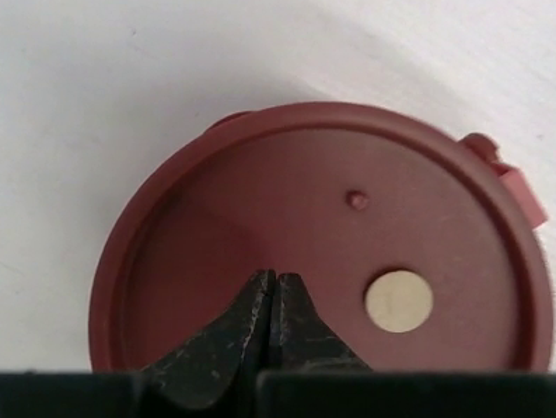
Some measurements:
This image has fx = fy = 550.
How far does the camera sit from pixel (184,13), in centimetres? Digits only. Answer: 22.2
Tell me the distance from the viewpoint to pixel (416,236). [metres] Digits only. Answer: 0.170
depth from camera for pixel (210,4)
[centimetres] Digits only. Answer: 22.2
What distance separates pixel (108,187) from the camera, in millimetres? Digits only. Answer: 232
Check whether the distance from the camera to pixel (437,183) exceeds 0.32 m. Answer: no
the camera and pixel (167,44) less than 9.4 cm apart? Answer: no
